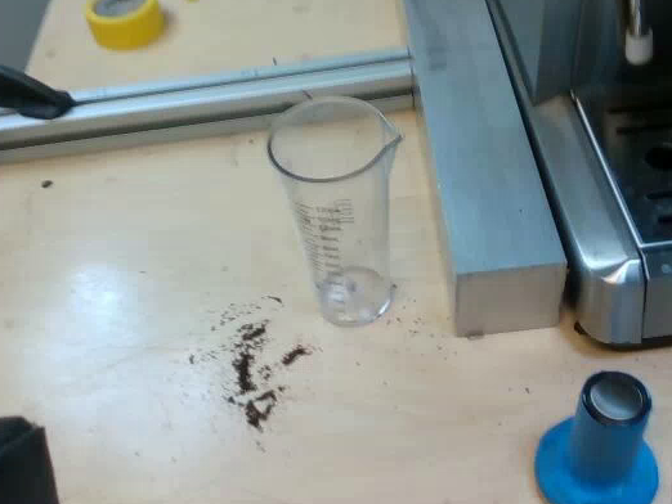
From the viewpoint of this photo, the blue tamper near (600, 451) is 29.8 cm away.
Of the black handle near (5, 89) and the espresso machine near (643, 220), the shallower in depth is the espresso machine.
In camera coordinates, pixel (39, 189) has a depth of 50.9 cm.
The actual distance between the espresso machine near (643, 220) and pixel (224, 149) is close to 26.9 cm.
